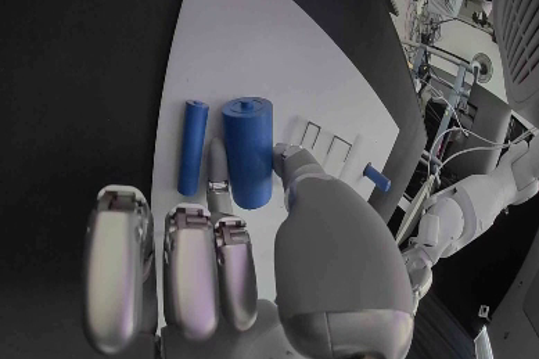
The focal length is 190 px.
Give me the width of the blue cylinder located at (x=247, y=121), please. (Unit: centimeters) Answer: About 3.0 cm across.
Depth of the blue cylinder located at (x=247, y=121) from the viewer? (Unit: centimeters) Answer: That's 10.9 cm.
